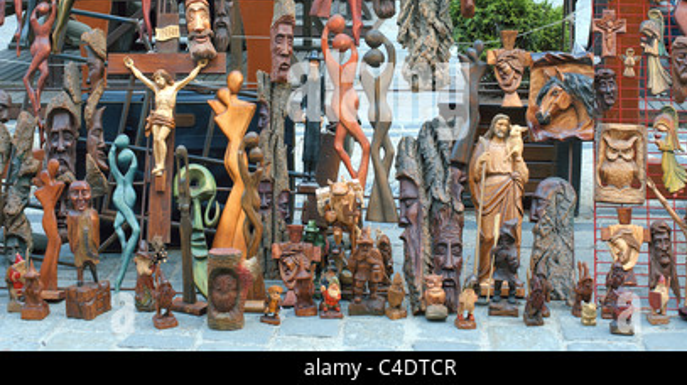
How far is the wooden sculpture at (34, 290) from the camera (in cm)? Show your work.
Endpoints: (31, 261), (26, 320)
True span ≈ 29.3 cm
Span in pixels = √((31 − 26)² + (320 − 261)²) = 59 px
Focal length ≈ 1140 px
Depth = focal length × true span / span in pixels = 1140 × 29.3 / 59 = 566.1 cm
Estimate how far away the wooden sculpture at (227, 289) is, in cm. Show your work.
Endpoints: (227, 248), (226, 330)
True span ≈ 39.7 cm
Span in pixels = √((227 − 226)² + (330 − 248)²) = 82 px
Depth = focal length × true span / span in pixels = 1140 × 39.7 / 82 = 551.9 cm
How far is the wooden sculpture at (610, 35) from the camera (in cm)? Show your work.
Endpoints: (609, 9), (609, 57)
True span ≈ 25.7 cm
Span in pixels = 57 − 9 = 48 px
Depth = focal length × true span / span in pixels = 1140 × 25.7 / 48 = 610.4 cm
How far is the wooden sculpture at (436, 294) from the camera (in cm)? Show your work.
Endpoints: (434, 273), (436, 321)
True span ≈ 23.5 cm
Span in pixels = √((436 − 434)² + (321 − 273)²) = 48 px
Depth = focal length × true span / span in pixels = 1140 × 23.5 / 48 = 558.1 cm
